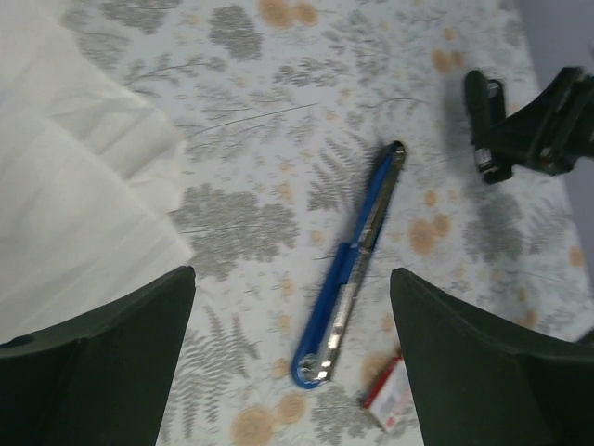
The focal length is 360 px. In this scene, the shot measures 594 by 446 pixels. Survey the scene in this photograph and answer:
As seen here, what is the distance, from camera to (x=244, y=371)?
1.077 ft

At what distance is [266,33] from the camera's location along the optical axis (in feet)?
1.272

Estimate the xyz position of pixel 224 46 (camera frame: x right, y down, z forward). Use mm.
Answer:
(-76, -183, 362)

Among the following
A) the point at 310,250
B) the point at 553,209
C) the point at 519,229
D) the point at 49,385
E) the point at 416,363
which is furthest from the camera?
the point at 553,209

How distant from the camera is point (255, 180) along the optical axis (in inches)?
14.13

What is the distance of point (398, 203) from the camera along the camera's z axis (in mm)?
443

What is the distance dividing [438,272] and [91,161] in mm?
398

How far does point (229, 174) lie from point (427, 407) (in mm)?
282

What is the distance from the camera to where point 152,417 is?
0.108 m

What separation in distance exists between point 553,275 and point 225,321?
0.544 metres

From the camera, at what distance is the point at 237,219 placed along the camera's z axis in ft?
1.130

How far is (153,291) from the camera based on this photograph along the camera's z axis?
0.113 metres

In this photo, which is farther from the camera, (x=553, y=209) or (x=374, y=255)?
(x=553, y=209)

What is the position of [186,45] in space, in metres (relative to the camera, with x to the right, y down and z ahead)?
(-0.109, -0.175, 0.344)

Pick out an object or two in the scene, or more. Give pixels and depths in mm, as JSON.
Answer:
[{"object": "stapler", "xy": [296, 372], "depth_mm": 345}]

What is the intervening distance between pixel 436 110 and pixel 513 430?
50.1cm

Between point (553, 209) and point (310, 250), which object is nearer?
point (310, 250)

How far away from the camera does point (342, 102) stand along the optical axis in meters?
0.424
